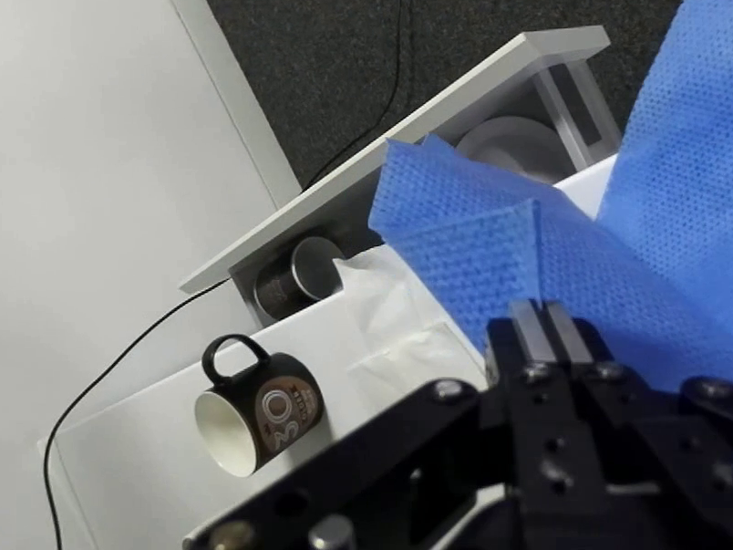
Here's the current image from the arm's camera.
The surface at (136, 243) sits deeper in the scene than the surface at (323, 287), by 71 cm.
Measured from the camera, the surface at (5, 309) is 127 cm away.
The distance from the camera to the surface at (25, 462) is 122 cm.
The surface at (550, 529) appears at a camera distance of 8 cm.
